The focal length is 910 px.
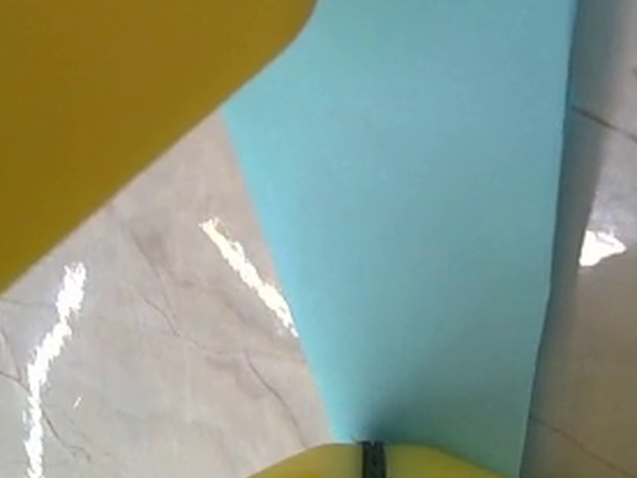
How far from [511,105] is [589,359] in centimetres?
2.3

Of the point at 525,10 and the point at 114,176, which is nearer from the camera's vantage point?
the point at 114,176

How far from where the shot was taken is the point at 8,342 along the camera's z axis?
0.155m

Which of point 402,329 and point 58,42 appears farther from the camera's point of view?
point 402,329

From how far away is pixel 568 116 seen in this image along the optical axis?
7.3 centimetres

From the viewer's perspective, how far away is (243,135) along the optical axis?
0.329 feet

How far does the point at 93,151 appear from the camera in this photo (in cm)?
4.1

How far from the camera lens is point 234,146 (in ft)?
0.334

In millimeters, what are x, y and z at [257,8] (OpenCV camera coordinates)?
(-3, -12, 46)

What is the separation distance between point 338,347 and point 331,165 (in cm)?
2.0

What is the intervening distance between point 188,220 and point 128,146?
0.069m

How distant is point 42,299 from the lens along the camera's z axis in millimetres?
143

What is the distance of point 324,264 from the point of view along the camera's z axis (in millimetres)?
97

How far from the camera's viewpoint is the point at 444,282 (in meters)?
0.086

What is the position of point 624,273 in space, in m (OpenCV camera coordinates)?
(0.025, 0.003, 0.073)

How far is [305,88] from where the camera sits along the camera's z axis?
0.303ft

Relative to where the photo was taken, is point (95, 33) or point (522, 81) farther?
point (522, 81)

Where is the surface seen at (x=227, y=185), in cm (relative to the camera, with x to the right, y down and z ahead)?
(-1.0, -0.6, 10.5)

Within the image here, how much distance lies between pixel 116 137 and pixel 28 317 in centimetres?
11.3

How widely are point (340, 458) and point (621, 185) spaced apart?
0.122ft
